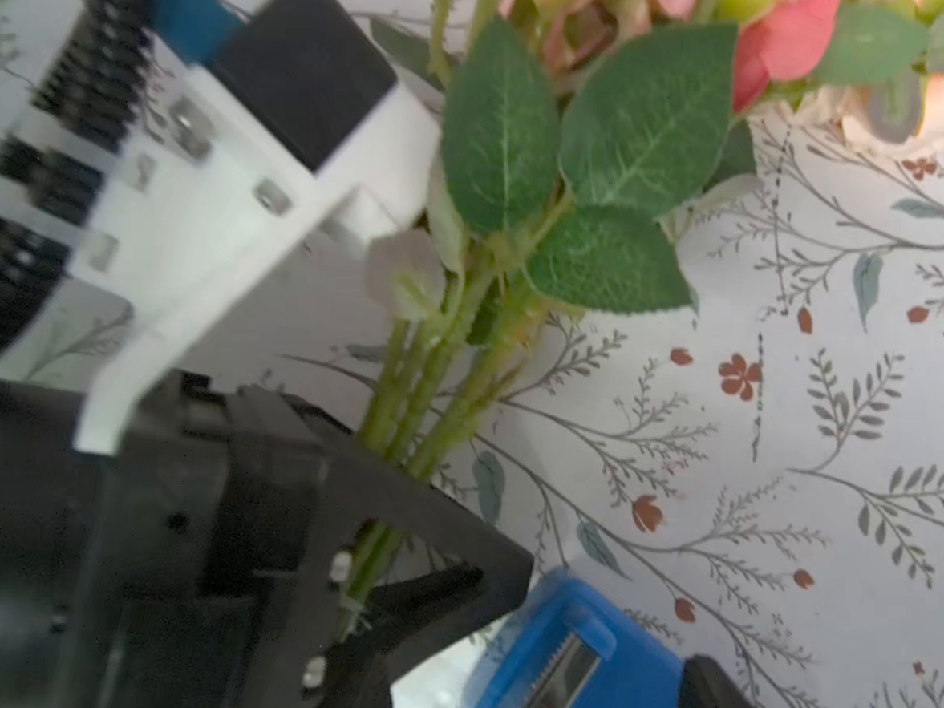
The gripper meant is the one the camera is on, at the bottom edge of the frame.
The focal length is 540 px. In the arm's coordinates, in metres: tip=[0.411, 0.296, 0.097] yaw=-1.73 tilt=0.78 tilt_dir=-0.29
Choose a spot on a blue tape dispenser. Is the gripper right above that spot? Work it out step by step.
Blue tape dispenser: at (581, 701)
Where the gripper would land: (508, 639)
Gap right in the picture ≈ 0.018 m
Gap up in the picture ≈ -0.012 m
Picture right, in the arm's axes = (cos(yaw), sin(yaw)) = (cos(-1.73), sin(-1.73)) = (-0.159, -0.987)
Picture up, in the arm's axes = (-sin(yaw), cos(yaw)) = (0.987, -0.159)
Move = gap right · picture right + gap up · picture up = 0.018 · (-0.159, -0.987) + (-0.012) · (0.987, -0.159) = (-0.015, -0.016) m
New position = tip + move = (0.411, 0.296) + (-0.015, -0.016) = (0.396, 0.280) m
Distance to move = √((-0.015)² + (-0.016)²) = 0.022 m
Lined up (within 0.02 m)? 0.022 ≥ 0.02, so no
